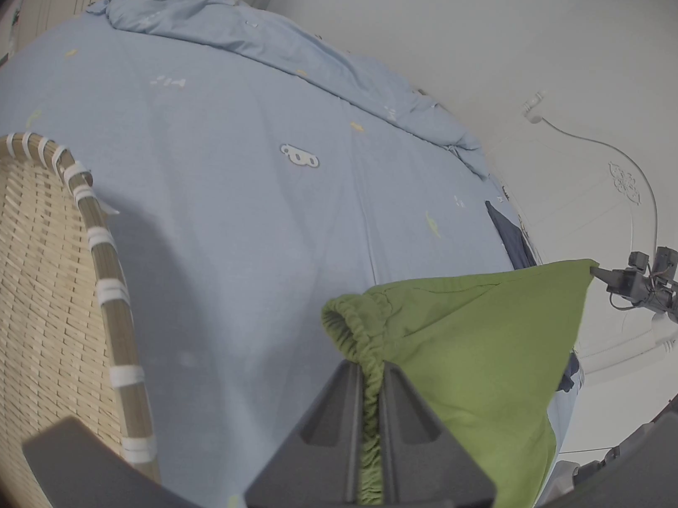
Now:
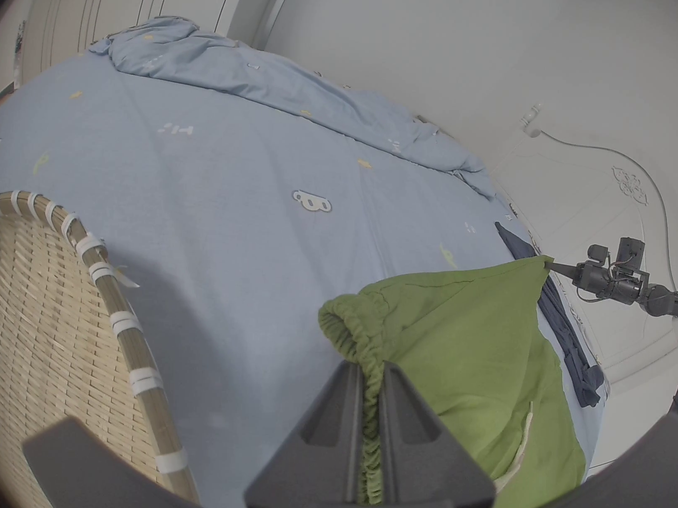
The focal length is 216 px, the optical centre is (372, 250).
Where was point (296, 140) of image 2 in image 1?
[289, 98]
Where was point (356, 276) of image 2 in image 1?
[338, 231]
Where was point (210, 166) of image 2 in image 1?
[199, 116]
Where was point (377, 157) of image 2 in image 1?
[371, 122]
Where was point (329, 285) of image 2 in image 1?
[309, 235]
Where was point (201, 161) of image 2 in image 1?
[192, 111]
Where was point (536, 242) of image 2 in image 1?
[525, 227]
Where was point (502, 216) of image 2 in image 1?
[493, 197]
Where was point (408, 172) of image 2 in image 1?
[401, 141]
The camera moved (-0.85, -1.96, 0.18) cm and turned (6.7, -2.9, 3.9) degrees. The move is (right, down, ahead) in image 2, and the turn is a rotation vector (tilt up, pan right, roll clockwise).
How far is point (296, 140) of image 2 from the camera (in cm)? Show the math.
Same point in image 1: (289, 98)
Lens distortion: too large to triangulate
Estimated depth ≈ 33.1 cm
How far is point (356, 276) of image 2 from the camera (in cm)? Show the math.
Same point in image 1: (338, 231)
Lens distortion: small
Corrected for the turn = (338, 231) rotated by (-6.7, 2.9, -3.9) degrees = (349, 258)
Shift in y = 258 - 276 = -18 px
Pixels from centre = 258 - 250 = 8 px
Depth = (focal length * move down - pixels from centre * move ahead) / shift = (216 * (-1.96) - 8 * 0.18) / (-18) = (-423.36 - 1.44) / (-18) = -424.8 / (-18) = 23.6 cm
